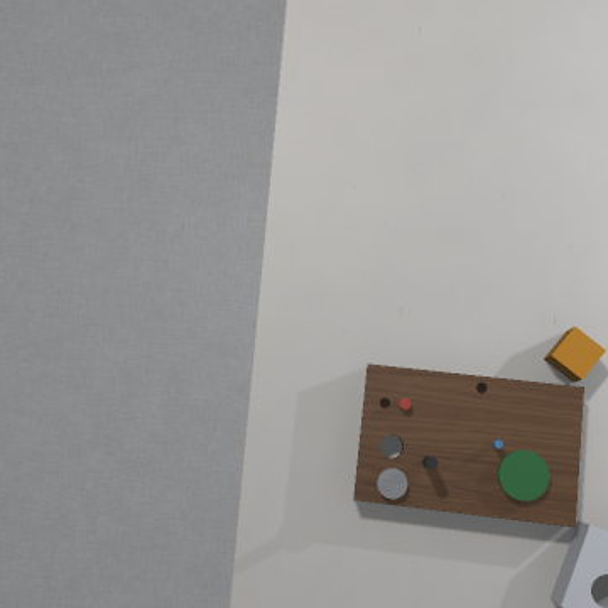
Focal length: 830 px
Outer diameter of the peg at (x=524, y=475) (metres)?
0.046 meters.
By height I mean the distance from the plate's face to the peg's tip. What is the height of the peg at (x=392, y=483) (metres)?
0.011 meters.
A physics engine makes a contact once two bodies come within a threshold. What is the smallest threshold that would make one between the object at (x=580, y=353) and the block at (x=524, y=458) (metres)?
0.006 meters.
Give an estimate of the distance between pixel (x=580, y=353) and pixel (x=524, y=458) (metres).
0.114 meters.
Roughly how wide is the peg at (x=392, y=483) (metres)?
0.028 meters.
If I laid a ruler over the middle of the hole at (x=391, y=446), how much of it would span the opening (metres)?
0.023 meters.
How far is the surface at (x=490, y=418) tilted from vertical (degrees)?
90 deg.
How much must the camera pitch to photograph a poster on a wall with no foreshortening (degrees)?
80 deg.
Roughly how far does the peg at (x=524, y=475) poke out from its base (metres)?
0.011 meters.
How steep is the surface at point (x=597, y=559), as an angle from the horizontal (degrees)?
0 deg.
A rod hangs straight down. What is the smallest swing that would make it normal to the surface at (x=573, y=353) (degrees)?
0 deg.
